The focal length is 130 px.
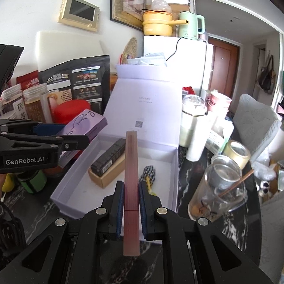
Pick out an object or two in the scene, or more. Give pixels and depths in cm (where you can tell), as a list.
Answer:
- long pink stick box [131, 175]: 12.3 cm
- tan block [115, 171]: 29.9 cm
- green-yellow ball [7, 183]
- glass mug [218, 193]

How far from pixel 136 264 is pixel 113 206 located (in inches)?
7.22

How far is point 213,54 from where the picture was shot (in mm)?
2629

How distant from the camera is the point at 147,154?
366 millimetres

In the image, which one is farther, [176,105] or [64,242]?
[176,105]

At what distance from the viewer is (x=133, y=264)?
0.156 m

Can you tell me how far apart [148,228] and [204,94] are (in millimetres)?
1017

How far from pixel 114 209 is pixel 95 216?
0.043 ft

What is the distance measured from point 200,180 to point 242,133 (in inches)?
19.48

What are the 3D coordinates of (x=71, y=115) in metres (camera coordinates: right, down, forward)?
(-0.162, -0.065, 0.277)

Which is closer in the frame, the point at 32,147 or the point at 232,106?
the point at 32,147

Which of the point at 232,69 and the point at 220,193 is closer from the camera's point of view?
the point at 220,193

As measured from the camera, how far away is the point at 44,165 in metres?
0.087

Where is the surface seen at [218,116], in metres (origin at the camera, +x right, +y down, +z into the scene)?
(0.266, -0.089, 0.410)

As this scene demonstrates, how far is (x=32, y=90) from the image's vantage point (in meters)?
0.186

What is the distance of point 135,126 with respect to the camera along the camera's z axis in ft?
1.180

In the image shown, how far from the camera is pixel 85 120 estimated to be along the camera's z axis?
17.8 centimetres

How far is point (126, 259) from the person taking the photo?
0.540 feet
